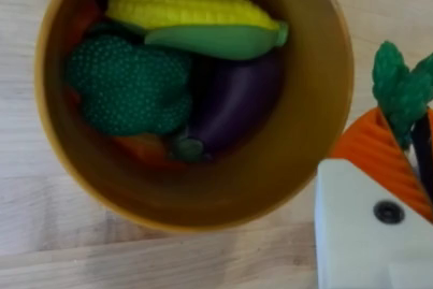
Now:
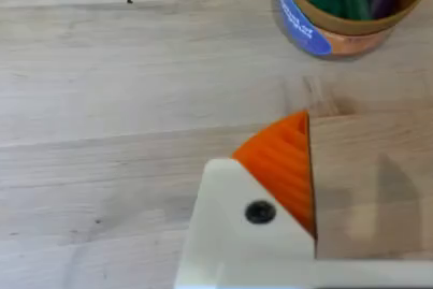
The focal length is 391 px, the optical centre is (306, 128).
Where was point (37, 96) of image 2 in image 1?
out of view
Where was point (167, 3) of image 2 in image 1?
out of view
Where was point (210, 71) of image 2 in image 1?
out of view
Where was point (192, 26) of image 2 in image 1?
out of view
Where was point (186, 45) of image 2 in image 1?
out of view
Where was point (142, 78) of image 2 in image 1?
out of view
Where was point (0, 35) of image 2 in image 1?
out of view
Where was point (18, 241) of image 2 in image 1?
out of view
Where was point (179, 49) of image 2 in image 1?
out of view
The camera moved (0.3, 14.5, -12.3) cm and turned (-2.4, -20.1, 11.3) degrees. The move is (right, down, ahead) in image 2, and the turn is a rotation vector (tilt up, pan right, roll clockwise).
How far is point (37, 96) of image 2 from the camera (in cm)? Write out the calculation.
Same point in image 1: out of view, so can't triangulate
Depth by eye ≈ 29.9 cm
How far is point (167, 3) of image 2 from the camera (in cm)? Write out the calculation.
Same point in image 1: out of view, so can't triangulate
Depth by eye ≈ 32.2 cm
